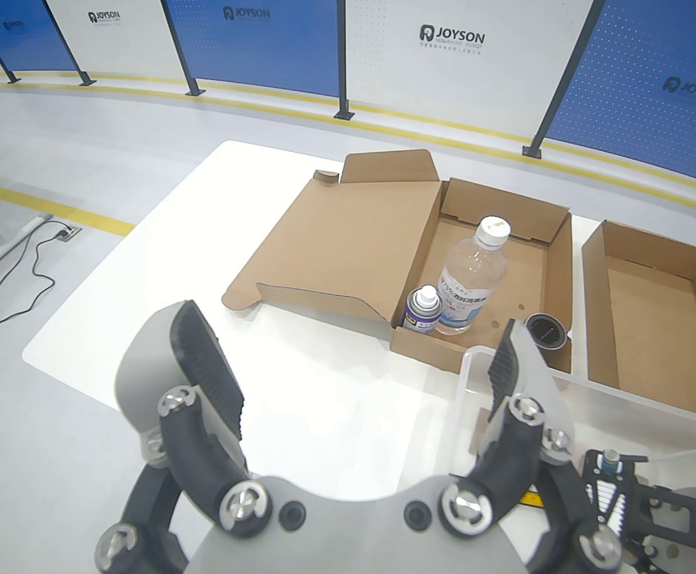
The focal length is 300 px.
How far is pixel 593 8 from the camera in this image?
4.885ft

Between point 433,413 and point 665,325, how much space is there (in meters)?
0.410

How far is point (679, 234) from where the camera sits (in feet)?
5.395

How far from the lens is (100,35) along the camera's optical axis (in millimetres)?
2705

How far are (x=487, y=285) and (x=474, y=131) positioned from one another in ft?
7.843

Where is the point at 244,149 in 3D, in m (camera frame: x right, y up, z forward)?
(-0.242, 0.324, 0.715)

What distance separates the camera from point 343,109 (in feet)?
8.038

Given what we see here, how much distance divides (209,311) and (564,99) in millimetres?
2478

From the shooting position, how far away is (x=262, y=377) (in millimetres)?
397

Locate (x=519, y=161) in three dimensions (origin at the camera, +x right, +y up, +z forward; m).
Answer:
(1.185, 0.875, 2.050)

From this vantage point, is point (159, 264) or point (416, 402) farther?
point (159, 264)

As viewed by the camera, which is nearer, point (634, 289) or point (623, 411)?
point (623, 411)

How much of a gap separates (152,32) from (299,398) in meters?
3.550

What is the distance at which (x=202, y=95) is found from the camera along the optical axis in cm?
273.9

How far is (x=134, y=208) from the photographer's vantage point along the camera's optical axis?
5.982 feet

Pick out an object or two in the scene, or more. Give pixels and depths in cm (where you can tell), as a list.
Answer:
- tray (628,421): 31.0 cm
- small spray can (423,310): 33.9 cm
- water bottle (473,286)

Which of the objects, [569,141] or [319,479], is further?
[569,141]

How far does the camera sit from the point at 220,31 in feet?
7.697
